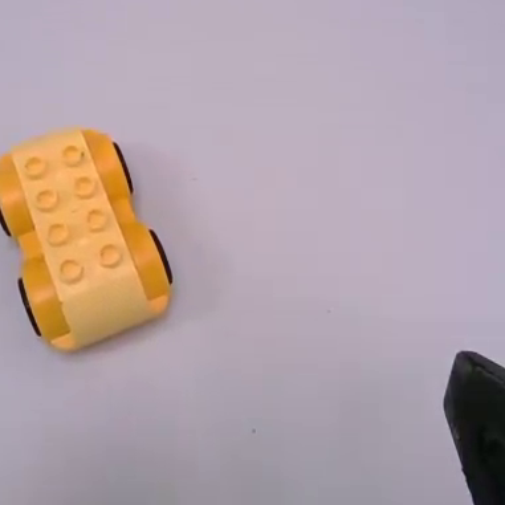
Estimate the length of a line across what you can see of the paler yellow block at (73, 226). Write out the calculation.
Real size ≈ 8.9 cm
Edges: (37, 137), (116, 333)
Size in the image = √((116 - 37)² + (333 - 137)²) = 211 px
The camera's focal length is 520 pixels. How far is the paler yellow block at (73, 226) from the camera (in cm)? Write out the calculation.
Distance = focal length × real size / size in the image = 520 × 8.9 / 211 = 21.9 cm
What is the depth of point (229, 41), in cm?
30.2
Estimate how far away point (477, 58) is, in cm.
31.2
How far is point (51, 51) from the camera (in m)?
0.290
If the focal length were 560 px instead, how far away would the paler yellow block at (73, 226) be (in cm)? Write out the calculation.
Distance = focal length × real size / size in the image = 560 × 8.9 / 211 = 23.6 cm
